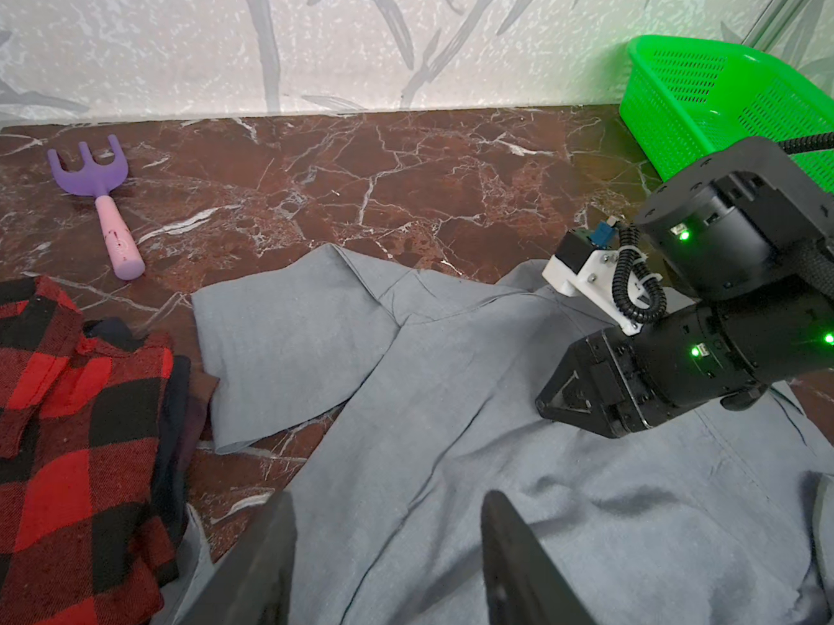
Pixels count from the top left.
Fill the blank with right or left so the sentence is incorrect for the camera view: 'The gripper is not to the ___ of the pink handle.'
Right.

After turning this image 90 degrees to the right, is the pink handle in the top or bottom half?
Top.

